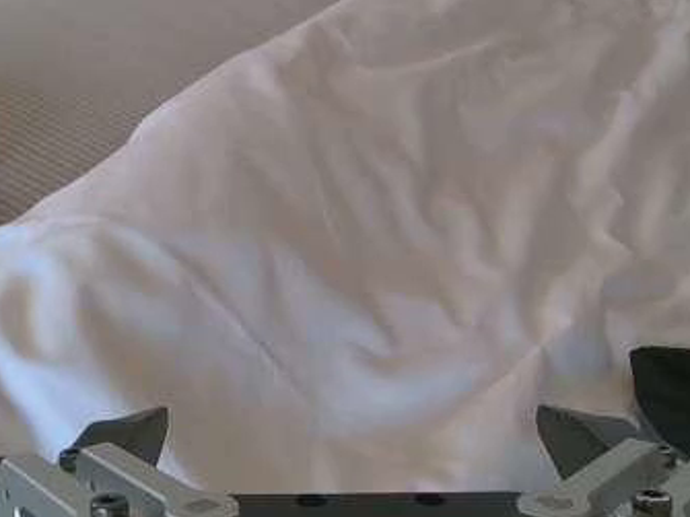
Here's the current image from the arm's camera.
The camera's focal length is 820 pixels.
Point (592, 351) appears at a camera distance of 45.1 centimeters.
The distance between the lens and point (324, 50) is 59.4 centimeters.
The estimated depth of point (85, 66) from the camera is 84.8 centimeters.
